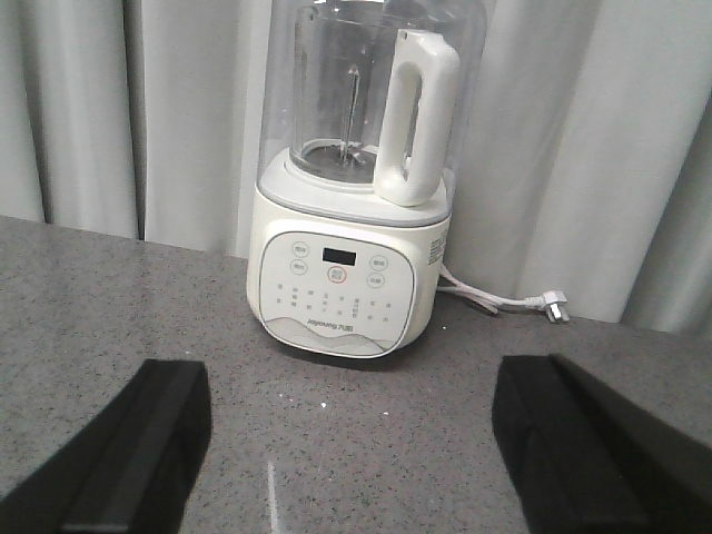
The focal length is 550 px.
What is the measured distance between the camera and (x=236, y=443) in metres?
0.469

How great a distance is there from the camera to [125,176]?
2.341 ft

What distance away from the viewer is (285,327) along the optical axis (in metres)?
0.547

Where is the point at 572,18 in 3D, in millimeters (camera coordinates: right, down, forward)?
(228, -245, 590)

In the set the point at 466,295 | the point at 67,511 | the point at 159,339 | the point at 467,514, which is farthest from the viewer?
the point at 466,295

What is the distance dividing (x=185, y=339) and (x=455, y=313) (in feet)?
1.050

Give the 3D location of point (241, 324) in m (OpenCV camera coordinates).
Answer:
(-0.128, 0.084, 0.614)

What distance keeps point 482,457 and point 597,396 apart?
43.4 centimetres

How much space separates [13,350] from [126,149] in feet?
0.920

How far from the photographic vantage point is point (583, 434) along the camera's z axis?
0.283 feet

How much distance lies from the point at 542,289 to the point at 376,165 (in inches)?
12.30

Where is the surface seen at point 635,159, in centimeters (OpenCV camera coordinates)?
(31.5, -10.1, 63.0)

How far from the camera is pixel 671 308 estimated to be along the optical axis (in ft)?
2.322

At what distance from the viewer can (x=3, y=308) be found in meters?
0.587

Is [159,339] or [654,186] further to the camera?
[654,186]

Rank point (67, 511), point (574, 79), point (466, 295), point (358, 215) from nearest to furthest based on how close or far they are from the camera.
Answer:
point (67, 511) → point (358, 215) → point (574, 79) → point (466, 295)

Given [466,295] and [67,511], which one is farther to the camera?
[466,295]

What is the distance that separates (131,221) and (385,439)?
462 mm

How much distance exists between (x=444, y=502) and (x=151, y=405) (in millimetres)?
406

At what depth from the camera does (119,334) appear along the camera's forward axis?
57.4 cm

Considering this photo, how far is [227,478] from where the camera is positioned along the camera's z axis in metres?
0.437

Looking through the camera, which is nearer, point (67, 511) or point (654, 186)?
point (67, 511)

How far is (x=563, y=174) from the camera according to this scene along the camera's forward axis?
660mm
